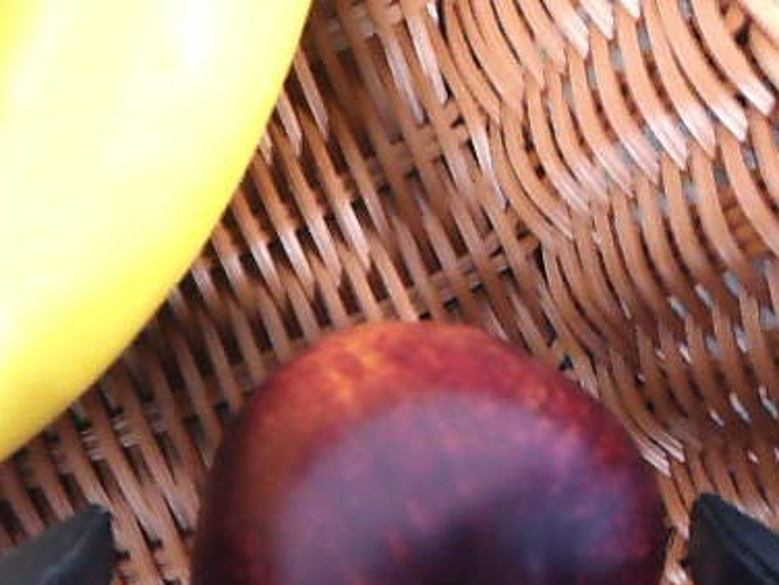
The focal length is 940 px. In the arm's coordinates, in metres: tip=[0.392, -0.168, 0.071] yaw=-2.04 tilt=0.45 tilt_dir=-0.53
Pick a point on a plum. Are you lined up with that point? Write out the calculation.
Plum: at (434, 559)
Going straight down, the gripper lands at: (412, 526)
Error right in the image ≈ 0.002 m
Error up in the image ≈ 0.001 m
Image right, in the arm's axes = (cos(yaw), sin(yaw)) = (cos(-2.04), sin(-2.04)) = (-0.452, -0.892)
Image up, in the arm's axes = (-sin(yaw), cos(yaw)) = (0.892, -0.452)
Move = error right * image right + error up * image up = 0.002 * (-0.452, -0.892) + 0.001 * (0.892, -0.452) = (0.000, -0.002) m
Target = tip + move = (0.392, -0.168) + (0.000, -0.002) = (0.392, -0.170) m
Length of the move = sqrt(0.000^2 + (-0.002)^2) = 0.002 m
Lined up (within 0.02 m)? 0.002 < 0.02, so yes
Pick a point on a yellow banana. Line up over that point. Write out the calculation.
Yellow banana: at (36, 152)
Going straight down, the gripper lands at: (412, 526)
Error right in the image ≈ -0.045 m
Error up in the image ≈ 0.047 m
Image right, in the arm's axes = (cos(yaw), sin(yaw)) = (cos(-2.04), sin(-2.04)) = (-0.452, -0.892)
Image up, in the arm's axes = (-sin(yaw), cos(yaw)) = (0.892, -0.452)
Move = error right * image right + error up * image up = -0.045 * (-0.452, -0.892) + 0.047 * (0.892, -0.452) = (0.062, 0.019) m
Target = tip + move = (0.392, -0.168) + (0.062, 0.019) = (0.454, -0.149) m
Length of the move = sqrt(0.062^2 + 0.019^2) = 0.065 m
Lined up already (within 0.02 m)? 0.065 >= 0.02, so no
